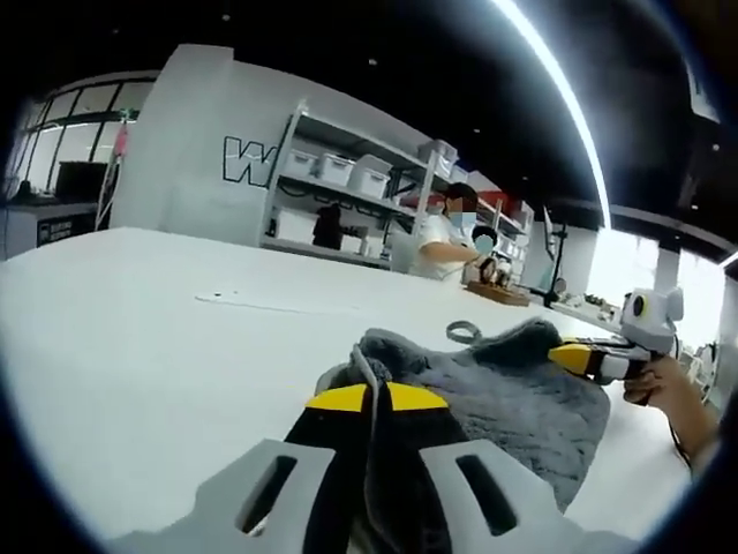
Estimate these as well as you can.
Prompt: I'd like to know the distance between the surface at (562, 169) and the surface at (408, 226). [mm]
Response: Somewhere around 2822 mm.

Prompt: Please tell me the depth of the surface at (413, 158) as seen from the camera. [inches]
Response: About 95.6 in from the camera.

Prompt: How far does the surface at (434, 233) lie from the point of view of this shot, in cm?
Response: Around 137.4 cm.

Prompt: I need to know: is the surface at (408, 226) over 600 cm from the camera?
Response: No.

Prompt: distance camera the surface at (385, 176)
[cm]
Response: Roughly 223.9 cm from the viewpoint.

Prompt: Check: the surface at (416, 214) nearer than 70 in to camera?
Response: No.

